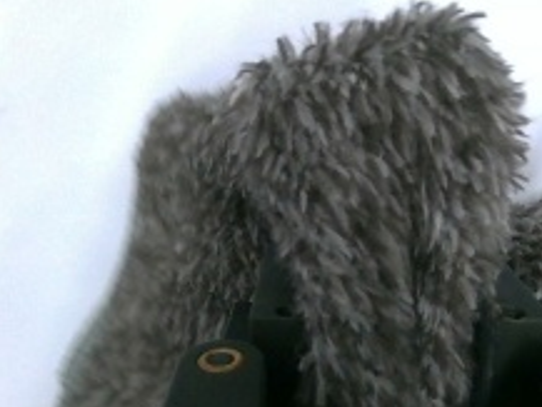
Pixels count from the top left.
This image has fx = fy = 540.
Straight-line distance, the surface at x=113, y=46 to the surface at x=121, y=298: 8.8cm.
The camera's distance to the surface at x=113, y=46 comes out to 19.9cm.
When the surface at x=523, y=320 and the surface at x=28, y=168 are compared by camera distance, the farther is the surface at x=28, y=168.
